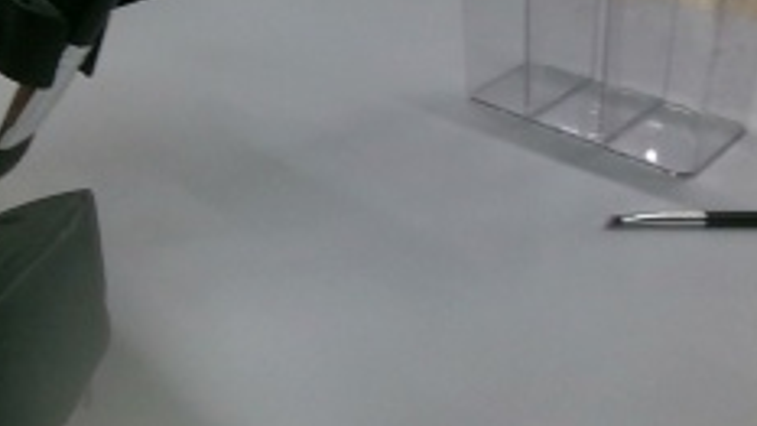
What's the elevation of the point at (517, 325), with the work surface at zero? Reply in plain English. It's 0.000 m up.
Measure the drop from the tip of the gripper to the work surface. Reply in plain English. I'd estimate 0.110 m.
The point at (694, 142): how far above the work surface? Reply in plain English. It's 0.018 m up.
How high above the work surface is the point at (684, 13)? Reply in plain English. Its height is 0.072 m.
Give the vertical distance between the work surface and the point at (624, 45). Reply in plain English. It's 0.054 m up.
